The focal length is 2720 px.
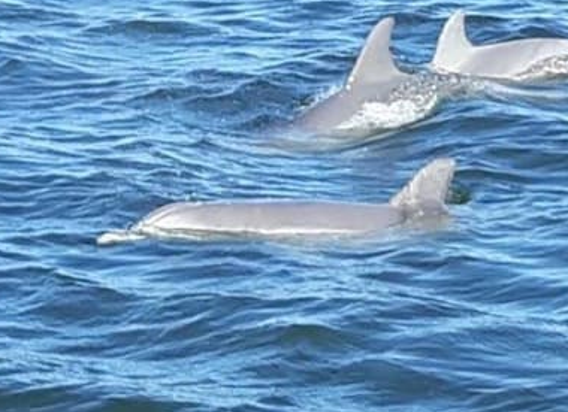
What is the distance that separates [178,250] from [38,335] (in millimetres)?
1544

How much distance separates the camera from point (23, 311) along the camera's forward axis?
15576mm

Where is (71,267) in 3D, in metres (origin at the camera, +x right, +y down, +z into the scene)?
(-1.27, 0.37, 16.27)

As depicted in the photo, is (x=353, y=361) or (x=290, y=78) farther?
(x=290, y=78)

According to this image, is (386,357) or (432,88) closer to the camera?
(386,357)

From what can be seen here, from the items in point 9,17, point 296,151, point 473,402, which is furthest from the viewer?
point 9,17

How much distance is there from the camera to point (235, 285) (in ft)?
52.0

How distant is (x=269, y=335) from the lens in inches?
590

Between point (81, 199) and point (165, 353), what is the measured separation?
9.87 feet

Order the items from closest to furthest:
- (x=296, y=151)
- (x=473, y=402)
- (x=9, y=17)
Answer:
(x=473, y=402)
(x=296, y=151)
(x=9, y=17)

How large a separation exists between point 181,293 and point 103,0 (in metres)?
8.11

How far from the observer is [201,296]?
1563cm

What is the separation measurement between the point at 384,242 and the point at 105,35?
6297 mm

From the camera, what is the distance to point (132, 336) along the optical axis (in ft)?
49.6

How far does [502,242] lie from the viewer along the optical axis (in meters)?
16.6

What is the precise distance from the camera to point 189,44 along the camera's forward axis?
21.9 m

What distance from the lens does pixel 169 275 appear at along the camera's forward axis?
16043mm

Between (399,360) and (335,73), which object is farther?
(335,73)

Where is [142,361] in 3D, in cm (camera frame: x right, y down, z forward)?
(-76, 84, 1474)

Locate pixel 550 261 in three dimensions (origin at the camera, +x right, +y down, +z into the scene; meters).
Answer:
(1.60, 0.34, 16.23)

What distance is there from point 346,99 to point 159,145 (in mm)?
1426

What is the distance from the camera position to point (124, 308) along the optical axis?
15.5 metres

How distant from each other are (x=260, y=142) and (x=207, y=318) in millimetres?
3929
